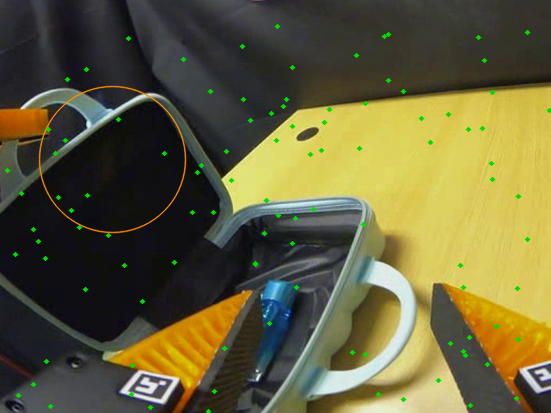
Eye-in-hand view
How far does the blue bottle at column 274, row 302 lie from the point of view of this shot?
Roughly 0.409 m.
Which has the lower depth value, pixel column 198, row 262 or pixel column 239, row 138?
Pixel column 198, row 262.
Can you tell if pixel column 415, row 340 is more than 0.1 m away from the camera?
Yep.
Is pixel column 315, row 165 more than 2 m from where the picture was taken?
Nope.
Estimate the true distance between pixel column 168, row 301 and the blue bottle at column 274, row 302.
Roughly 0.140 m.
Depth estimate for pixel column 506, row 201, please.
Roughly 0.367 m.
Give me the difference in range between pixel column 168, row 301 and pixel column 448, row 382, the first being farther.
Roughly 0.175 m.
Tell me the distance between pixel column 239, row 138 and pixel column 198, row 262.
Roughly 0.622 m.
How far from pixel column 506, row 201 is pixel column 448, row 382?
Roughly 0.264 m.
